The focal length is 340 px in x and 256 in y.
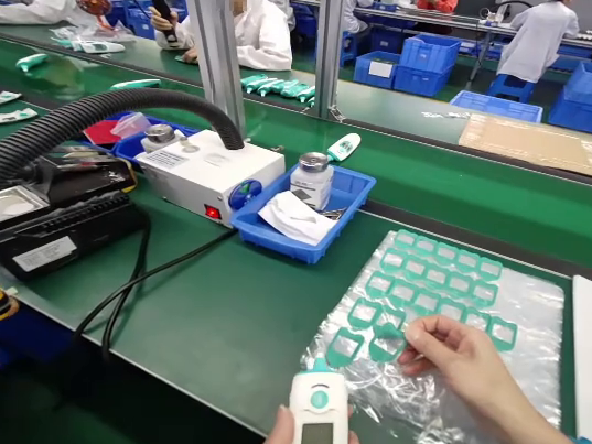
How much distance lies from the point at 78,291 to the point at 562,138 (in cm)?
108.6

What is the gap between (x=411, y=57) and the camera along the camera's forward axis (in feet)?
8.57

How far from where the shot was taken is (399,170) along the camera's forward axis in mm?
677

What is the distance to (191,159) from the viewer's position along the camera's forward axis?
0.52 meters

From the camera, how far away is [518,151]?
2.374 feet

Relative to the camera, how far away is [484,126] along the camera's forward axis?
83.3 cm

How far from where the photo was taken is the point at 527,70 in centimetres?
237.3

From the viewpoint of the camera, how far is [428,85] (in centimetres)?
276.6

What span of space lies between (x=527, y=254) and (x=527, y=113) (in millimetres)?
1394

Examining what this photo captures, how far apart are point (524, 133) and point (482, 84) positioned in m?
3.68

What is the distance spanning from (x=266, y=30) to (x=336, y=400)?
1402 mm

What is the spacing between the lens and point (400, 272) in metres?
0.44

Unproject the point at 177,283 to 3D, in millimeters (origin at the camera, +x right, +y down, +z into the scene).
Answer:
(-140, 94, 483)

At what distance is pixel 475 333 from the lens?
1.052 ft

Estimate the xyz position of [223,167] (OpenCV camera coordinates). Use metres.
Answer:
(-0.100, -0.104, 0.498)

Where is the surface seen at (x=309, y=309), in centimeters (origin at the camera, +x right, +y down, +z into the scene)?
(1.9, 13.0, 43.0)
